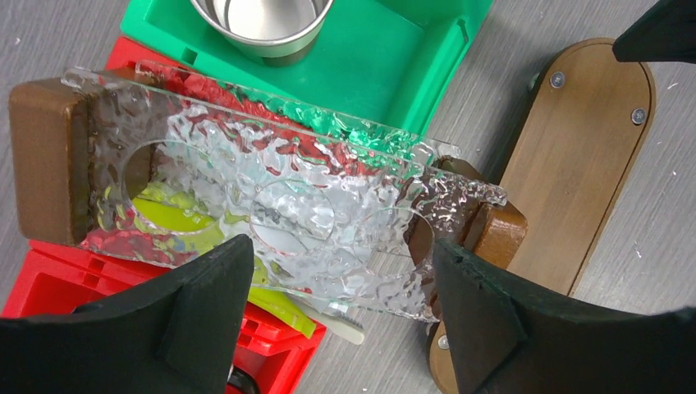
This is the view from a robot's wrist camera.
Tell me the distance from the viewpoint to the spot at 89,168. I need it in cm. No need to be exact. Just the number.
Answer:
13
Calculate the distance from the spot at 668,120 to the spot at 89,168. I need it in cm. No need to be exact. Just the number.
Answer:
42
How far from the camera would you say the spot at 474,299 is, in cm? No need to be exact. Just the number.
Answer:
10
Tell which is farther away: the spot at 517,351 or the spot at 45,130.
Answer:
spot at 45,130
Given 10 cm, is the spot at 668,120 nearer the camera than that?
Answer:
nope
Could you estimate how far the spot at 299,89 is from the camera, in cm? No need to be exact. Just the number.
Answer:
26
